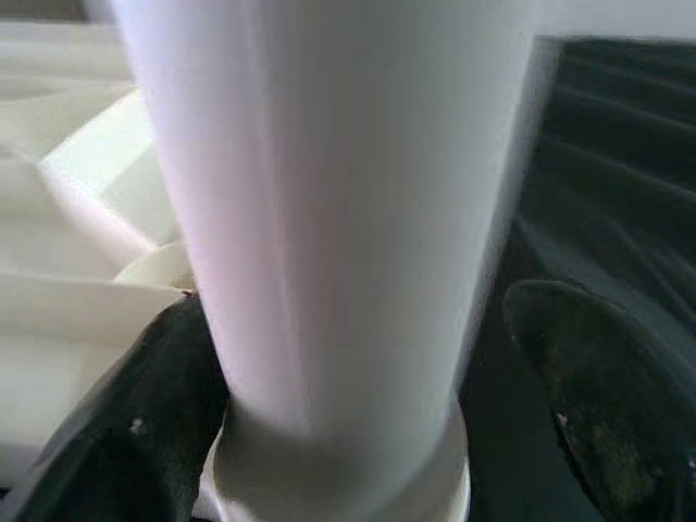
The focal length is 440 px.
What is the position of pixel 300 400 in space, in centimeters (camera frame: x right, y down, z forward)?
(-0.6, 2.0, 6.0)

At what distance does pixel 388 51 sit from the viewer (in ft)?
0.121

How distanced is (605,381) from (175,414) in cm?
6.5

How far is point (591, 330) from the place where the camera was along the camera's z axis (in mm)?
71

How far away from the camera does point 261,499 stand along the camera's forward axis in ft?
0.243

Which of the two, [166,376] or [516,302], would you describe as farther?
[516,302]

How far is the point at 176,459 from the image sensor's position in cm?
6.4

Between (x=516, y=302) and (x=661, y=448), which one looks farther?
(x=516, y=302)

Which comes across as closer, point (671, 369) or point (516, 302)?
point (671, 369)

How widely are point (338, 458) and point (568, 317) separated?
0.045 metres

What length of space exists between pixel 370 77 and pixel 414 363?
0.038 m

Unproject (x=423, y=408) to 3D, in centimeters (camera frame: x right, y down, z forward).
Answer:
(1.2, 2.4, 6.9)

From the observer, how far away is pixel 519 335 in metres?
0.093

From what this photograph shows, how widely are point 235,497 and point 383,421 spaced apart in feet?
0.113

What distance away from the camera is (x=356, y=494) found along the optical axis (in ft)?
0.224

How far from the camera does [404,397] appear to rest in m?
0.063

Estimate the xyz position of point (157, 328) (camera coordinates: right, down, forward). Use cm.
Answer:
(-3.1, 1.2, 7.1)

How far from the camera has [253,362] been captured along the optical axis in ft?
0.197

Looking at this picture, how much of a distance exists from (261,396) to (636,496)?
55 millimetres

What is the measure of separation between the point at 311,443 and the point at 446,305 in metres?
0.028

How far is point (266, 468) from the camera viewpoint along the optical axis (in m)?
0.070
